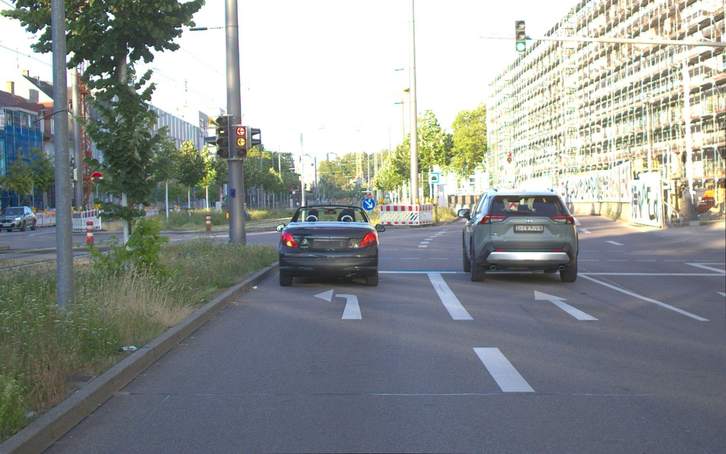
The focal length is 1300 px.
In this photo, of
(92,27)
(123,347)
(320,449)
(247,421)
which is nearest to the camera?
(320,449)

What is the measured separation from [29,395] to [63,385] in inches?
44.4

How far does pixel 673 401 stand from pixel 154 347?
4.92m

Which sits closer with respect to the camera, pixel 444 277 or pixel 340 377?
pixel 340 377

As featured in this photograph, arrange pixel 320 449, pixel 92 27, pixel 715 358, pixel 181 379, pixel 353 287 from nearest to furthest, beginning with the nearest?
pixel 320 449 → pixel 181 379 → pixel 715 358 → pixel 92 27 → pixel 353 287

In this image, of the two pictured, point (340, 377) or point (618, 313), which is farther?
point (618, 313)

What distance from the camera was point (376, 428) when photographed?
340 inches

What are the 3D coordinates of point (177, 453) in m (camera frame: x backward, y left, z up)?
(-7.81, 1.10, -1.38)

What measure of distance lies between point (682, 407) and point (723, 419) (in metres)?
0.47

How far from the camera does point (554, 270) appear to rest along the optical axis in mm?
21755

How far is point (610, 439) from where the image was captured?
27.4 ft

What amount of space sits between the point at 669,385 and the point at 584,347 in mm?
2666

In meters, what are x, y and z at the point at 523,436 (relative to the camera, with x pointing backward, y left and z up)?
(-8.44, -1.06, -1.38)

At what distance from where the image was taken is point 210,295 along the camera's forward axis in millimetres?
17499

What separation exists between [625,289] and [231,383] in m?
12.4

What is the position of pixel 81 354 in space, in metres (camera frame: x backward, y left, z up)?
(-10.22, 2.20, -1.03)

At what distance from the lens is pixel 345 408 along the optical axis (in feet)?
30.9

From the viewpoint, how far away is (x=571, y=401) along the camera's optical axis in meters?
9.84

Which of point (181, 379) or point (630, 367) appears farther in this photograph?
point (630, 367)

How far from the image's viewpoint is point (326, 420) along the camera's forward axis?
29.3 feet

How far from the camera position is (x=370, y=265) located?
21.2m

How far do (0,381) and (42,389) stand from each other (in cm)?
58

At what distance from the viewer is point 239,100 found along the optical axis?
33187 millimetres
